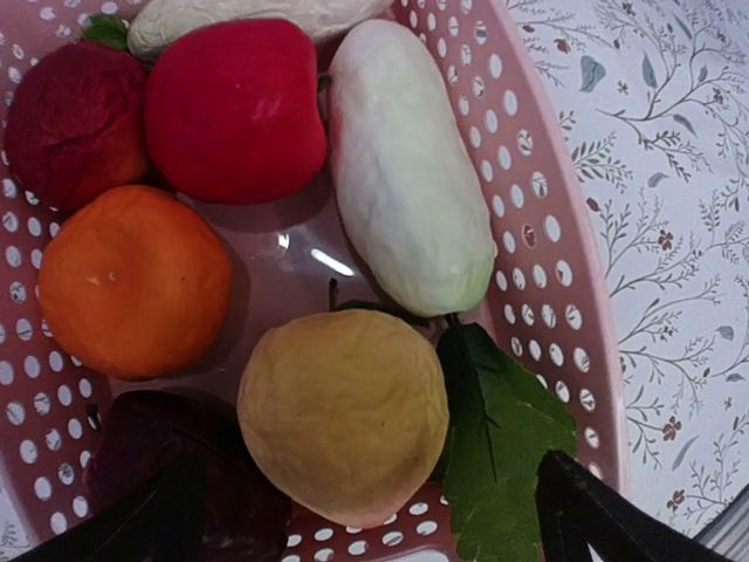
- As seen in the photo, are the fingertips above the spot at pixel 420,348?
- No.
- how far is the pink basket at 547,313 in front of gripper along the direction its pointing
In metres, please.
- Around 0.053 m forward.
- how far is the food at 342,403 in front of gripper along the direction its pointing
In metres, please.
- Around 0.019 m forward.
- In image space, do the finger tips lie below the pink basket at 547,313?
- Yes.
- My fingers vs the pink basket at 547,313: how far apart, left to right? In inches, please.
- 2.5 in right, roughly.
